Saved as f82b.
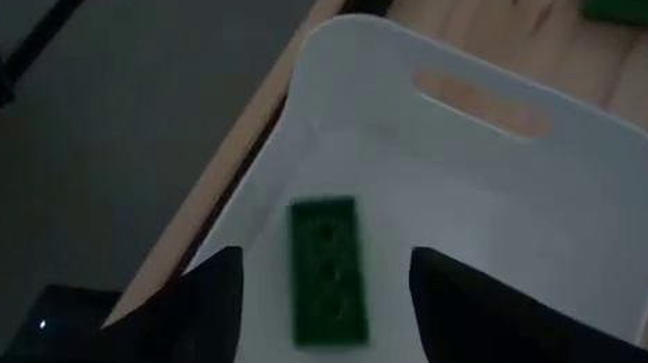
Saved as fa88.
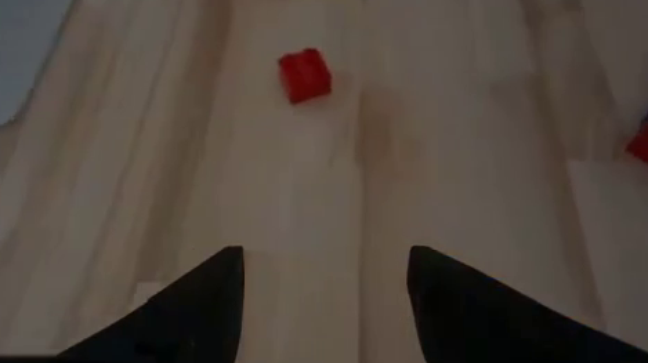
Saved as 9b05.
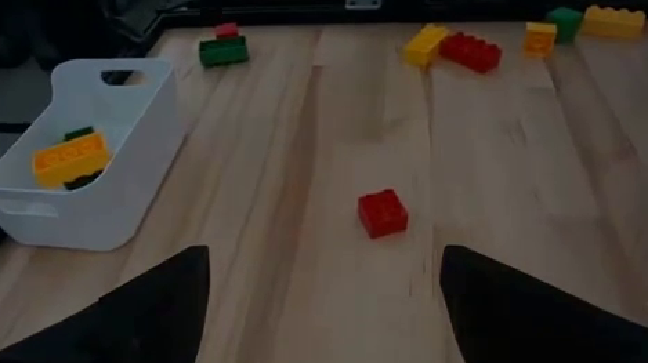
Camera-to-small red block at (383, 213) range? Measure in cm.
37 cm.

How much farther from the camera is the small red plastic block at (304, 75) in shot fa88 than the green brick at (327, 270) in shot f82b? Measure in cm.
14 cm.

